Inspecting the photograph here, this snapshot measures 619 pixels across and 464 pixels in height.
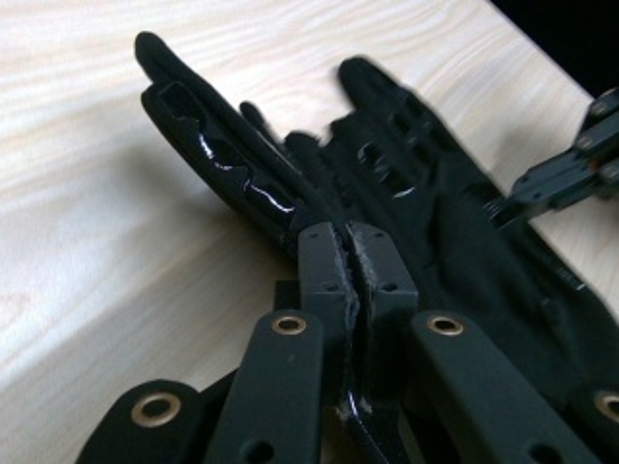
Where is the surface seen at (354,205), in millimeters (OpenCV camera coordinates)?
(21, -12, 192)

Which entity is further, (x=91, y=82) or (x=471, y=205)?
(x=471, y=205)

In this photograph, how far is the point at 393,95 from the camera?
0.24 metres

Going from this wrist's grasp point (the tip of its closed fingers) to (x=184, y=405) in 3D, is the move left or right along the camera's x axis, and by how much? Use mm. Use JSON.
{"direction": "left", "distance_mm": 25}

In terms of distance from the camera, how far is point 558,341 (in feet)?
0.64

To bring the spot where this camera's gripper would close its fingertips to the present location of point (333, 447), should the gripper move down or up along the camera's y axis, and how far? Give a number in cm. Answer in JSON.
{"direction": "down", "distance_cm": 6.0}

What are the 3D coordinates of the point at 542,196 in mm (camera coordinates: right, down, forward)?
(120, -18, 217)

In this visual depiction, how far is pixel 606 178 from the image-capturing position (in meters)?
0.21

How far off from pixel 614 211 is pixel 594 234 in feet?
0.15

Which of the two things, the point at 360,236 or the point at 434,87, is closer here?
the point at 360,236

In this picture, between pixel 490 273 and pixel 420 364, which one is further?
pixel 490 273

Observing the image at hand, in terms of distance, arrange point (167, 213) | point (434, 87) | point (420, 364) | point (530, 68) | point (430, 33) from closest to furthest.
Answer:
point (420, 364), point (167, 213), point (434, 87), point (430, 33), point (530, 68)

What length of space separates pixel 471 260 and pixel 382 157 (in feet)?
0.22

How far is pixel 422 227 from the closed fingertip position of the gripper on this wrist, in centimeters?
10.2

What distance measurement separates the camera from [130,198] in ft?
0.50

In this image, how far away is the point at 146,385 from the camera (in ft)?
0.20

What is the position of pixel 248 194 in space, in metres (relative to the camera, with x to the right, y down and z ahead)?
(-0.019, -0.012, 0.129)

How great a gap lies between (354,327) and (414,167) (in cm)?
15.5

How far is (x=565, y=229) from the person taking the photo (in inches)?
10.65

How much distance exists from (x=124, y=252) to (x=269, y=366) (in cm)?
10.2

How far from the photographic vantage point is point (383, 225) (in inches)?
7.61

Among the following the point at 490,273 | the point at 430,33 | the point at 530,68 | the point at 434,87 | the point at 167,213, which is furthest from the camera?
the point at 530,68

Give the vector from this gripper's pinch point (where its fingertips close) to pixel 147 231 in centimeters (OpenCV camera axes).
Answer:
(-6.6, -0.8, 3.7)

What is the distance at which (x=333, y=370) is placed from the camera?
0.08 meters

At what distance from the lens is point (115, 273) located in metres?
0.14

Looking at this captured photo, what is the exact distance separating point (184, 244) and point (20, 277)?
0.170ft
